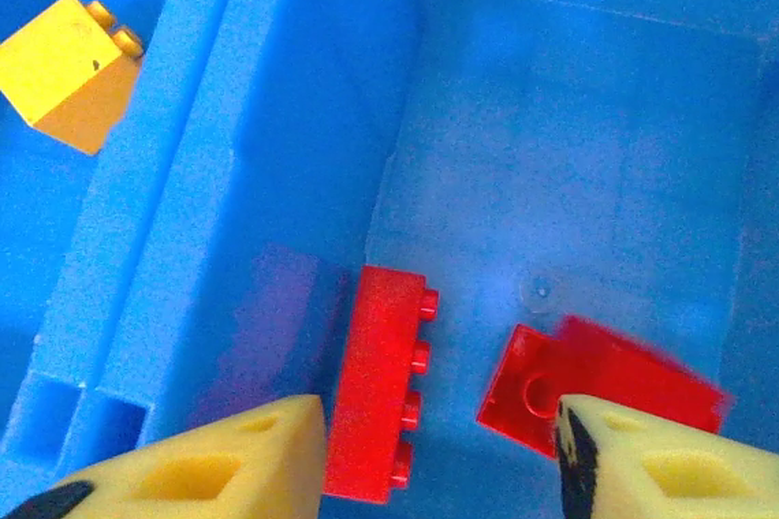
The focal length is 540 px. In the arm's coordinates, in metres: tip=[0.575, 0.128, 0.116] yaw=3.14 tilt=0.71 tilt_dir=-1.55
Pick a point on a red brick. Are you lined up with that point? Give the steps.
Red brick: at (383, 384)
Where the gripper would land, going straight down: (443, 392)
Offset right in the picture: about -0.017 m
Offset up in the picture: about 0.004 m
Picture right, in the arm's axes = (cos(yaw), sin(yaw)) = (cos(3.14), sin(3.14)) = (-1.000, 0.002)
Picture up, in the arm's axes = (-sin(yaw), cos(yaw)) = (-0.002, -1.000)
Move = offset right * picture right + offset up * picture up = -0.017 * (-1.000, 0.002) + 0.004 * (-0.002, -1.000) = (0.017, -0.004) m
Goal = tip + move = (0.575, 0.128) + (0.017, -0.004) = (0.592, 0.124) m
Length of the move = sqrt(0.017^2 + (-0.004)^2) = 0.017 m
Lined up (within 0.02 m)? 0.017 < 0.02, so yes
